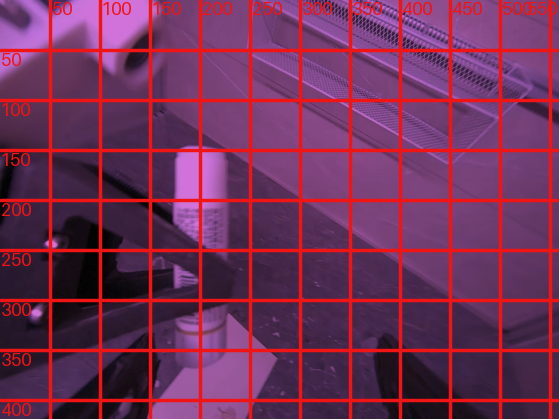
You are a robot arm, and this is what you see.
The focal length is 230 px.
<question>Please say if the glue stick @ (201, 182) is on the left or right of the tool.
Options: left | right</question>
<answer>left</answer>
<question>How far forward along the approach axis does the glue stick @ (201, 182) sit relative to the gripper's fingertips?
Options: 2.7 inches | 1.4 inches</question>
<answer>1.4 inches</answer>
